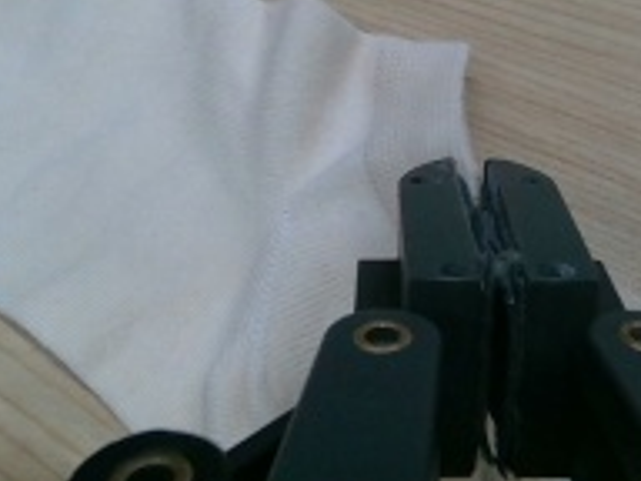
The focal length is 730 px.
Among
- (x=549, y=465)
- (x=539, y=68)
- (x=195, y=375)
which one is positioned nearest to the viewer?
(x=549, y=465)

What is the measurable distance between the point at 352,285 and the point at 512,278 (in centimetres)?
3.7

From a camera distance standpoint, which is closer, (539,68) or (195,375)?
(195,375)

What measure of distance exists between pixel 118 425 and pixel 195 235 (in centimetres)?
3.6

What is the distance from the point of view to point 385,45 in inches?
5.70

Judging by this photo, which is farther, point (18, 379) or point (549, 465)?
point (18, 379)

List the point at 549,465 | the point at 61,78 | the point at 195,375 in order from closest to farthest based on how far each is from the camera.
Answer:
the point at 549,465 → the point at 195,375 → the point at 61,78

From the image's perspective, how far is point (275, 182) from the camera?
0.134 m

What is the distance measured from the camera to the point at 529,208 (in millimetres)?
85

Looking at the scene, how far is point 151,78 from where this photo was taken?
6.34 inches

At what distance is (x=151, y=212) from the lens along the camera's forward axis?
14.7cm

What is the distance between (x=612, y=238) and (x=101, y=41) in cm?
11.9

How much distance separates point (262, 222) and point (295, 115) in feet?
0.071

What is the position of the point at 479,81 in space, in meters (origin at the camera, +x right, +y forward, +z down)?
(0.033, 0.145, -0.033)

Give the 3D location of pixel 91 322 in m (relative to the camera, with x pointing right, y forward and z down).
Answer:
(-0.041, 0.140, 0.014)

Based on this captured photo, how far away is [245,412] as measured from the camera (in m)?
0.103

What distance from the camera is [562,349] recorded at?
7.4cm

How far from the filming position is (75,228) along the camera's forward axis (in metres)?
0.149

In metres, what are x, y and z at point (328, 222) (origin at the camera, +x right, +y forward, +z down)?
(0.002, 0.119, -0.003)

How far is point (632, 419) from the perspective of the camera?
0.059 metres

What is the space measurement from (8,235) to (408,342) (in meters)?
0.108

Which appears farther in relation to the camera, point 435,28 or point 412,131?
point 435,28

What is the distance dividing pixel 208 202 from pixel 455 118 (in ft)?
0.167
